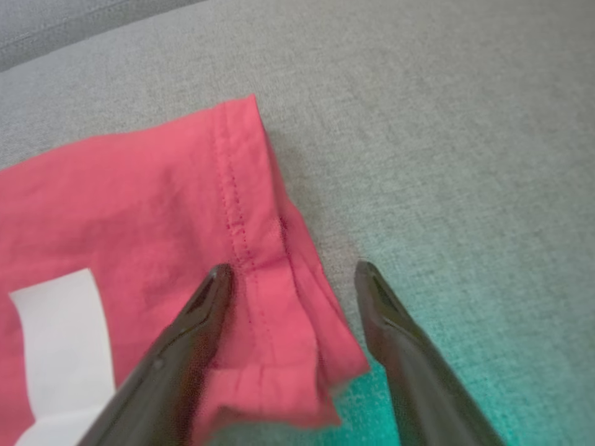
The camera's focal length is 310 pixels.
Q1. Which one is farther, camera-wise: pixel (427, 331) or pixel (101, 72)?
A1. pixel (101, 72)

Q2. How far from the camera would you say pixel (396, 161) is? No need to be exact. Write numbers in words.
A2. twelve centimetres

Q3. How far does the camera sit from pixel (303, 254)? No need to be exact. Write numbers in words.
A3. ten centimetres

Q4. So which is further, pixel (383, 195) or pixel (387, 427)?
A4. pixel (383, 195)

